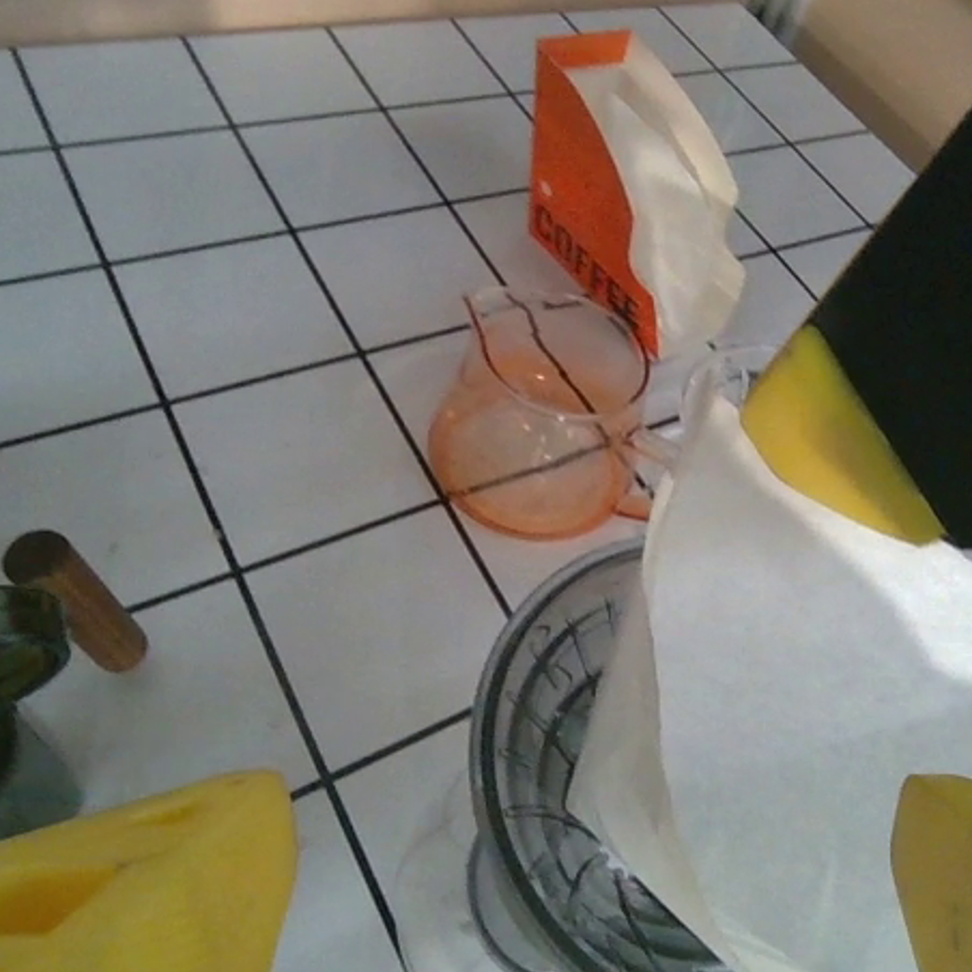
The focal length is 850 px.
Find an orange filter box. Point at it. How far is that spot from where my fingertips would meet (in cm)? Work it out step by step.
Where the fingertips would meet: pixel (593, 813), depth ≈ 9.4 cm
Orange filter box: pixel (596, 166), depth ≈ 43.7 cm
Forward = object depth - fingertip depth = 43.7 - 9.4 = 34.3 cm
Right of the fingertips ≈ 0.7 cm
Down from the fingertips ≈ -20.8 cm
Distance = √(forward² + right² + down²) = √(34.3² + 0.7² + (-20.8)²) = 40.1 cm
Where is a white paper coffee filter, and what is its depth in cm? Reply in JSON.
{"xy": [822, 693], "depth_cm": 14.9}
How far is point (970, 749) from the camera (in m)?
0.154
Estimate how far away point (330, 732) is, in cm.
34.0
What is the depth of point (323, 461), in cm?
40.9
